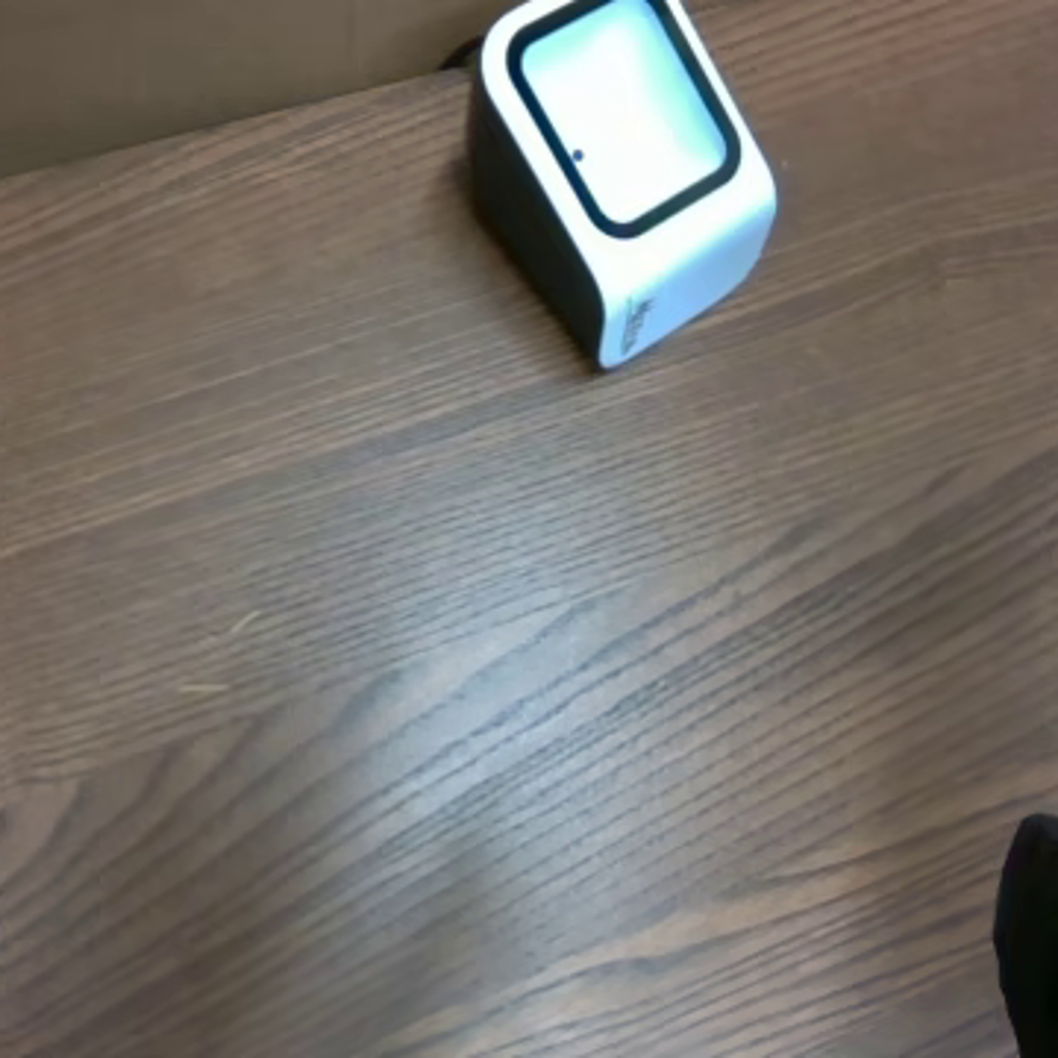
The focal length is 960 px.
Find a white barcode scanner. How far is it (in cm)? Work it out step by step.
Pixel: (624, 180)
Opposite edges: (493, 228), (727, 98)
Size in pixels = sqrt((727 - 493)^2 + (228 - 98)^2) = 268 px
Physical size: about 10.5 cm
Distance from the camera = focal length * physical size / size in pixels = 960 * 10.5 / 268 = 37.6 cm
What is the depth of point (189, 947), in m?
0.33
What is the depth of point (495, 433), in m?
0.40
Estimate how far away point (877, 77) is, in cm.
46.8
